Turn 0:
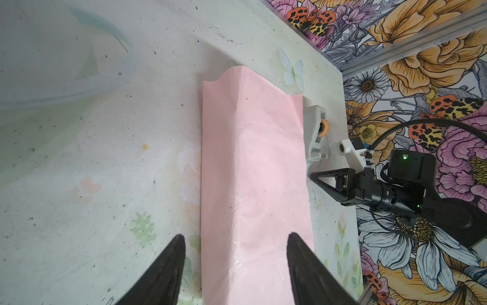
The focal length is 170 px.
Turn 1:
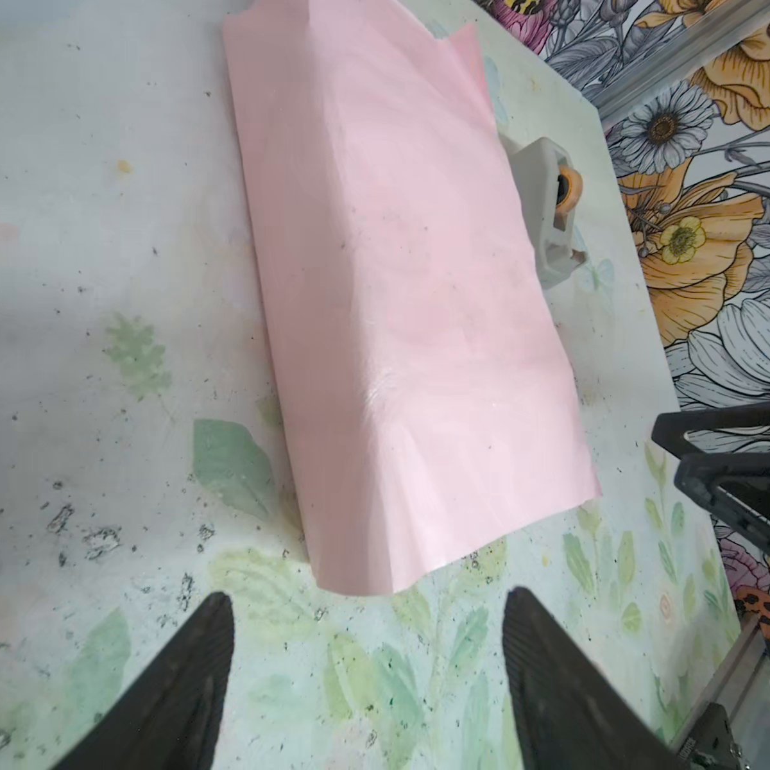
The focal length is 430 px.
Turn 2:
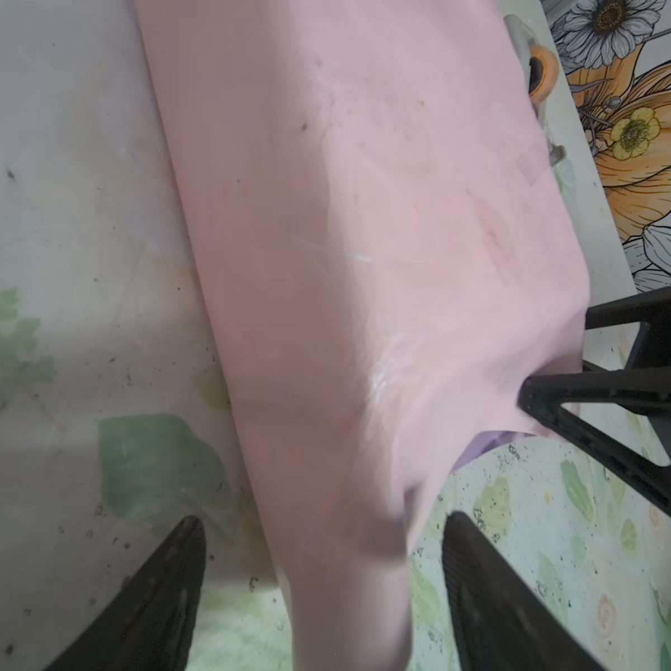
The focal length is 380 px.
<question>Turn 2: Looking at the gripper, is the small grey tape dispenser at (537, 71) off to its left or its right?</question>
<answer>right</answer>
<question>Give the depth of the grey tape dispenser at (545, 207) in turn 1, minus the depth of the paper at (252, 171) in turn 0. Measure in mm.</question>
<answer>192</answer>
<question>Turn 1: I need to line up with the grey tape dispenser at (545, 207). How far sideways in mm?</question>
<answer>right: 158</answer>
